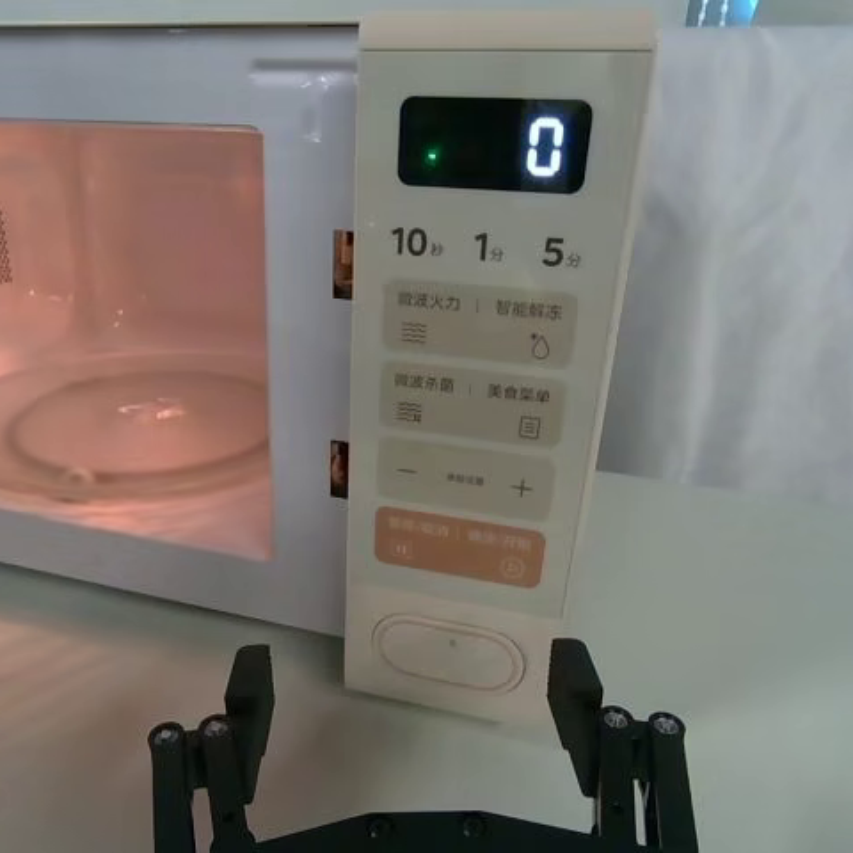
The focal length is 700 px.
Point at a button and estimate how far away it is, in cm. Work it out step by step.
Location: (446, 653)
Opposite edges: (374, 638), (525, 669)
Span in pixels = sqrt((525 - 374)**2 + (669 - 638)**2) = 154 px
True span ~ 5.7 cm
Distance = focal length * true span / span in pixels = 700 * 5.7 / 154 = 25.9 cm
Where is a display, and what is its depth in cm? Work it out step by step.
Location: (494, 146)
Opposite edges: (399, 138), (589, 147)
Span in pixels = sqrt((589 - 399)**2 + (147 - 138)**2) = 190 px
True span ~ 5.3 cm
Distance = focal length * true span / span in pixels = 700 * 5.3 / 190 = 19.5 cm
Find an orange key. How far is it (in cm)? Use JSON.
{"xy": [459, 550], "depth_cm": 24.4}
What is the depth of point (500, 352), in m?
0.216
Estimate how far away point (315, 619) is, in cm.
29.6
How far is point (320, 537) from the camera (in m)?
0.259
